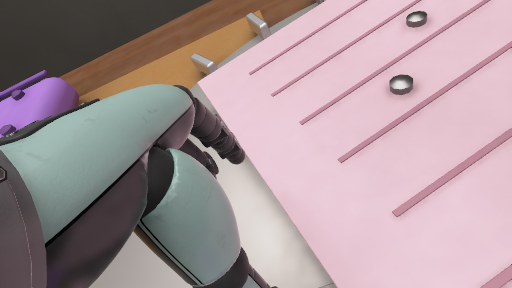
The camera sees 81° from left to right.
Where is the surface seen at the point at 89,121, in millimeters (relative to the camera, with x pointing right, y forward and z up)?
(-43, 77, 6)

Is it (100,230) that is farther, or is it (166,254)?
(166,254)

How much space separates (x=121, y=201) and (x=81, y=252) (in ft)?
0.044

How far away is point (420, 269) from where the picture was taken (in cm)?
17.8

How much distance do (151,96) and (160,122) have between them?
1.4 cm

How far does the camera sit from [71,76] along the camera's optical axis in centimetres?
72.3

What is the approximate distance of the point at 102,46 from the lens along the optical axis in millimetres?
2585

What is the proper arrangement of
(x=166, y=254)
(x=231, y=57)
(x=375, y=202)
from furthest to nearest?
(x=231, y=57), (x=375, y=202), (x=166, y=254)

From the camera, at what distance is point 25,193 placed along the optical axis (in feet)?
0.173

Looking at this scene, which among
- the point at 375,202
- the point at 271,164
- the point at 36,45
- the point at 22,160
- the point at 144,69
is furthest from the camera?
the point at 36,45

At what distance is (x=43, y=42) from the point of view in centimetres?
247.2

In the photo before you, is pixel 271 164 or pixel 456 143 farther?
pixel 271 164

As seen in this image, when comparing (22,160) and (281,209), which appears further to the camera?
(281,209)

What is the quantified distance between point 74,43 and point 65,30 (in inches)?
4.65

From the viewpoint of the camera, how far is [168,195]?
85 mm

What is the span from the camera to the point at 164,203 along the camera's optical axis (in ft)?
0.278

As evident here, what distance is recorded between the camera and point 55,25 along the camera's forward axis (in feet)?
7.860

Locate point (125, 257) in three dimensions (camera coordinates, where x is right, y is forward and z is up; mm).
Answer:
(-141, 322, -123)

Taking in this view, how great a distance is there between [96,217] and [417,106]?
10.12 inches

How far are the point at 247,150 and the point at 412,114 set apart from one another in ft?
0.487

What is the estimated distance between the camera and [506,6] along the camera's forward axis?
0.944 feet

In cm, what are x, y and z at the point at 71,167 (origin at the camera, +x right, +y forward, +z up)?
(-3.9, 6.3, -0.5)

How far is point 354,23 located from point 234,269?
0.343m
